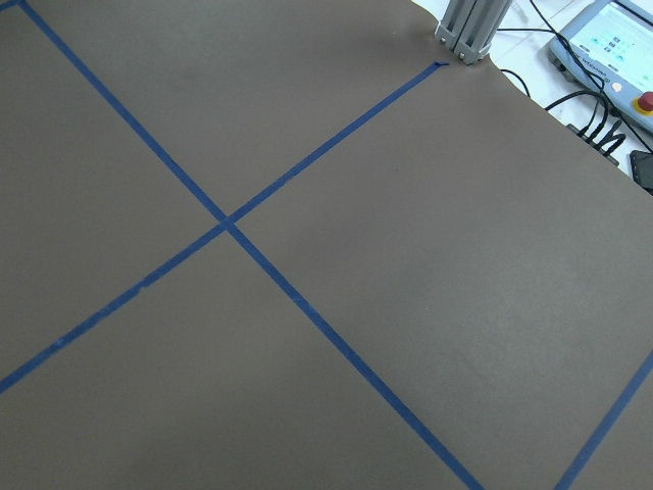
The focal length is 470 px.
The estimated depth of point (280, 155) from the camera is 525 mm.
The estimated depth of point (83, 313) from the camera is 432 mm.
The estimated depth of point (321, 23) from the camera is 614 mm.
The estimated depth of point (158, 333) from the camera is 432 mm.
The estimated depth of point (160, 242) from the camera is 468 mm.
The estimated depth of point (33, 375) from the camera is 406 mm.
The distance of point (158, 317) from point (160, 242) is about 77 mm.
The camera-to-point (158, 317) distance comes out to 438 mm.
